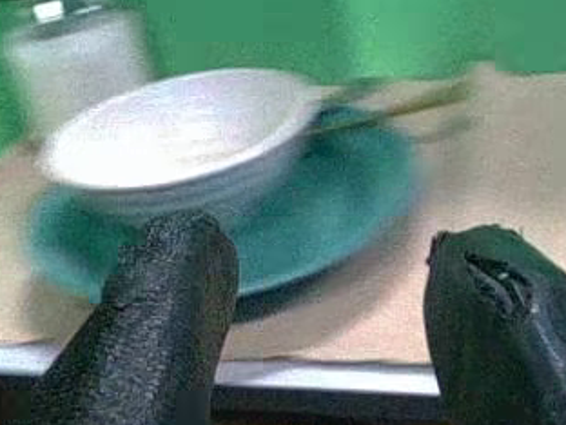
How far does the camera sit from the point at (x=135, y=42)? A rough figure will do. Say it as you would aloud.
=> twenty-three inches
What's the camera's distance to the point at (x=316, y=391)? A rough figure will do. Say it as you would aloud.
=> thirteen inches
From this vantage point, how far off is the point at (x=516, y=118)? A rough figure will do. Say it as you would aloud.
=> nineteen inches
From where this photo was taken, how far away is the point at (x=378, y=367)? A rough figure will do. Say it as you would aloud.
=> thirteen inches
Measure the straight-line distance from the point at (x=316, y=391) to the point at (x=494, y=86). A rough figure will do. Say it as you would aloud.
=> twelve inches
